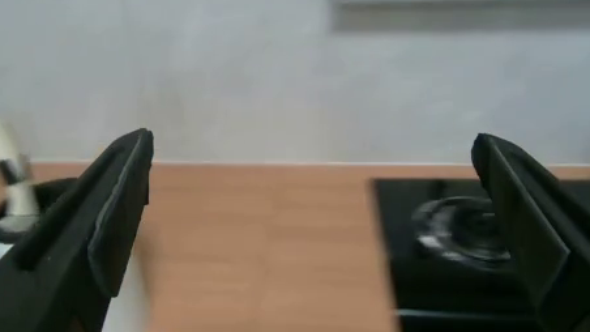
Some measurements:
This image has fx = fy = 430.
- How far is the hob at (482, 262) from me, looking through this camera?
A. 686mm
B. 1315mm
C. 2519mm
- A
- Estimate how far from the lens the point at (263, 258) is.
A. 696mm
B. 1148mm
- A
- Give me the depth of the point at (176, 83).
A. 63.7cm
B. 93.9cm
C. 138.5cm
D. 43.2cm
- B
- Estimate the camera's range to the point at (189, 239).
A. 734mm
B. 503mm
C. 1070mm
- A
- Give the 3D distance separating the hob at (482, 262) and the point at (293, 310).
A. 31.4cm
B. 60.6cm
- A
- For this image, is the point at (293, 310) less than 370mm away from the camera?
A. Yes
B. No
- B
